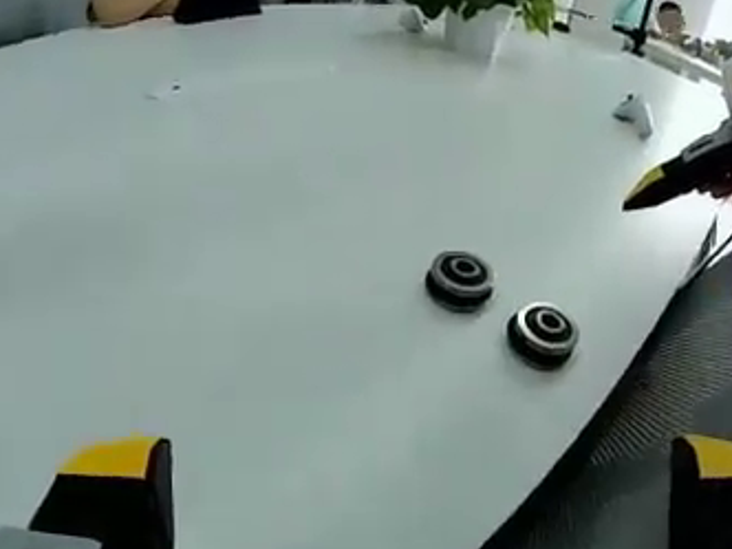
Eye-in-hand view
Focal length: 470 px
Is the surface at 69,272 further back in the scene than the surface at 671,331? -> No
Quick one: the surface at 517,459 or the surface at 151,446, which is farther out from the camera? -> The surface at 517,459
How far away does the surface at 274,122 sit from the point where this was shot, in cm? -> 49.4 centimeters
is the surface at 644,195 further away than 50 centimeters from cam -> No
Given 40 centimeters, is the surface at 184,545 nearer the camera than that? -> Yes
What is the true 3D distance from the surface at 644,195 to the surface at 69,272, in cm? -> 45.1 centimeters
How far is the surface at 671,331 away from the surface at 151,446, in cm? -> 37.4 centimeters
